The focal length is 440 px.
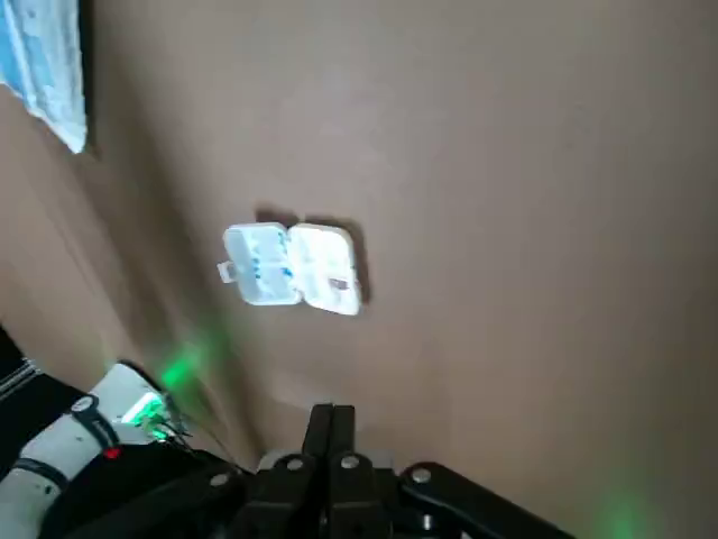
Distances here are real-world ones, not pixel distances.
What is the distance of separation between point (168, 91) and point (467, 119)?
1.095 ft

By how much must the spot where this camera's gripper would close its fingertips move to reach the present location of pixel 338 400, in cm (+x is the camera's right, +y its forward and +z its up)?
(-2.5, 49.7, -13.9)

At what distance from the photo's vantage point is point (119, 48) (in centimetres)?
47.6

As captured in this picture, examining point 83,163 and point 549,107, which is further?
point 83,163

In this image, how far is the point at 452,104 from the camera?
1.132 feet

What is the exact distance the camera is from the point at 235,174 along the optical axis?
498 millimetres

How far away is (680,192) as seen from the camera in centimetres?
30.4

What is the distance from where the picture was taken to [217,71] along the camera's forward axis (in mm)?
433

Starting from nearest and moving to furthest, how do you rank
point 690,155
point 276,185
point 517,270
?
point 690,155, point 517,270, point 276,185

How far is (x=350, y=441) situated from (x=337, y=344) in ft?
1.472

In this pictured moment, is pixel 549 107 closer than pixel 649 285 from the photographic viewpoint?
Yes

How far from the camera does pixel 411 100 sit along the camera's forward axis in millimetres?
358

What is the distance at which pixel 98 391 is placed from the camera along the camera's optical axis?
914 millimetres

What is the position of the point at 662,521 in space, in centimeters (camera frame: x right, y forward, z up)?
(33.7, 48.1, -27.9)

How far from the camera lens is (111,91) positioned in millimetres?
519

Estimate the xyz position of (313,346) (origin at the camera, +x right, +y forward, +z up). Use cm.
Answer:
(-6.5, 60.7, -10.5)

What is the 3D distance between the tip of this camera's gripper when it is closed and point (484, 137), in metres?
0.273

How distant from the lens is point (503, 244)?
38.9 cm

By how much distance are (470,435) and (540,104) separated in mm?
407

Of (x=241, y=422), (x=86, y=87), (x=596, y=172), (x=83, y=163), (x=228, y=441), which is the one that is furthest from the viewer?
(x=228, y=441)

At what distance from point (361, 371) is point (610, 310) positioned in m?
0.317

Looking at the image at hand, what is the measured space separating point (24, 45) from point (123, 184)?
0.186 m

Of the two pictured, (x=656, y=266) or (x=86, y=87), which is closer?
(x=656, y=266)

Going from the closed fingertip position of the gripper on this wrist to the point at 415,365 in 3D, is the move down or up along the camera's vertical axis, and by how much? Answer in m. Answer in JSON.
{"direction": "down", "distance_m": 0.060}

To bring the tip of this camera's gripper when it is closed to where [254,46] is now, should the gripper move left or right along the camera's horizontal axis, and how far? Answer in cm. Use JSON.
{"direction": "left", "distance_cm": 9.0}

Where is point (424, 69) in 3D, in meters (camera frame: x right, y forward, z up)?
(0.051, 0.340, 0.159)

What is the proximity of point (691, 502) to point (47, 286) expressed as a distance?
1169mm
